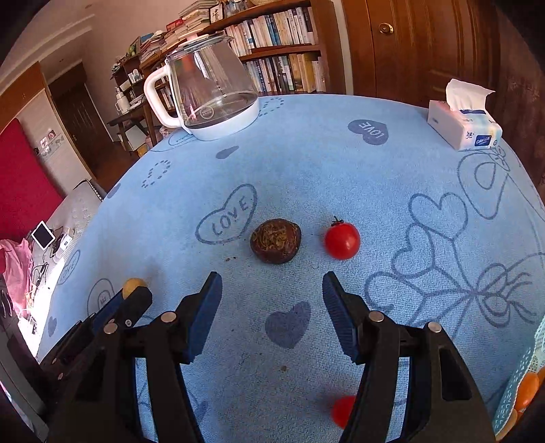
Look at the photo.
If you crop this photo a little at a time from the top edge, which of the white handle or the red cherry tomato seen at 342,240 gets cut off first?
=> the white handle
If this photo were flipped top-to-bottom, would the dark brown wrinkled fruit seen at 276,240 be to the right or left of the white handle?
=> right
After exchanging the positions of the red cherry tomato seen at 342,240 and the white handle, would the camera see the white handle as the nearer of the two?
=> yes
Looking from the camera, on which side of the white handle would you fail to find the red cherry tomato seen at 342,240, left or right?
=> left
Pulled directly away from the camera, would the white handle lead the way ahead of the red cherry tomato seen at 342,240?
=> yes
